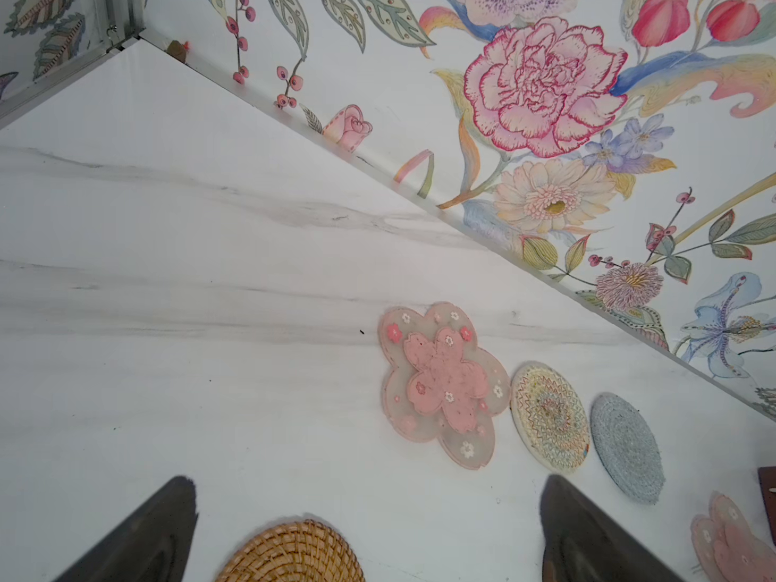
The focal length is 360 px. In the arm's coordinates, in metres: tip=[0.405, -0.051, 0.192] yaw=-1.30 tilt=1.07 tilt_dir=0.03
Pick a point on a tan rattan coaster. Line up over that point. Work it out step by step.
Tan rattan coaster: at (294, 576)
Going straight down, the gripper lands at: (254, 523)
Offset right in the picture: about 0.028 m
Offset up in the picture: about -0.027 m
Picture right, in the arm's axes = (cos(yaw), sin(yaw)) = (cos(-1.30), sin(-1.30)) = (0.267, -0.964)
Picture up, in the arm's axes = (-sin(yaw), cos(yaw)) = (0.964, 0.267)
Move = offset right * picture right + offset up * picture up = 0.028 * (0.267, -0.964) + (-0.027) * (0.964, 0.267) = (-0.019, -0.034) m
Target = tip + move = (0.405, -0.051) + (-0.019, -0.034) = (0.386, -0.085) m
Length of the move = sqrt((-0.019)^2 + (-0.034)^2) = 0.039 m
Already lined up (within 0.02 m)? 0.039 >= 0.02, so no
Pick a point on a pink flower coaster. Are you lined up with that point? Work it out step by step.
Pink flower coaster: at (446, 386)
Going straight down, the gripper lands at: (254, 523)
Offset right in the picture: about 0.162 m
Offset up in the picture: about 0.105 m
Picture right, in the arm's axes = (cos(yaw), sin(yaw)) = (cos(-1.30), sin(-1.30)) = (0.267, -0.964)
Picture up, in the arm's axes = (-sin(yaw), cos(yaw)) = (0.964, 0.267)
Move = offset right * picture right + offset up * picture up = 0.162 * (0.267, -0.964) + 0.105 * (0.964, 0.267) = (0.144, -0.128) m
Target = tip + move = (0.405, -0.051) + (0.144, -0.128) = (0.549, -0.179) m
Length of the move = sqrt(0.144^2 + (-0.128)^2) = 0.193 m
Lined up (within 0.02 m)? 0.193 >= 0.02, so no
